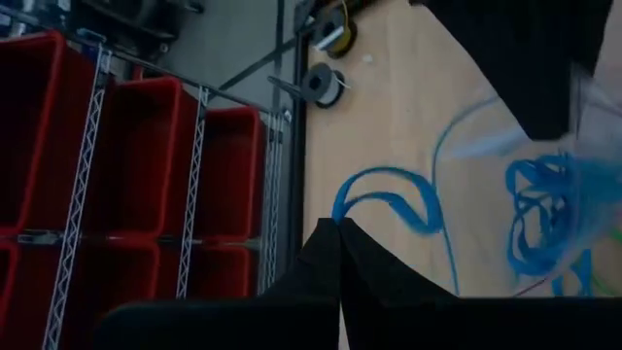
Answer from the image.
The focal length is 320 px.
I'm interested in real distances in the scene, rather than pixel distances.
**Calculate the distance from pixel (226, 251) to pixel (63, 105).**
70.8 centimetres

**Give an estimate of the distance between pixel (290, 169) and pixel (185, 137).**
70.4 centimetres

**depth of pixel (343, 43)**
49.5 centimetres

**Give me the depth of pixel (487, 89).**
34.6 centimetres

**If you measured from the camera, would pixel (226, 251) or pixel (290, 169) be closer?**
pixel (290, 169)

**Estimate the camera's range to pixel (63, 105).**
83.6 centimetres

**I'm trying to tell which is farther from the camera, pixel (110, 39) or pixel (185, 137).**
pixel (110, 39)

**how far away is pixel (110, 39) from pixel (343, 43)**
332.4 centimetres

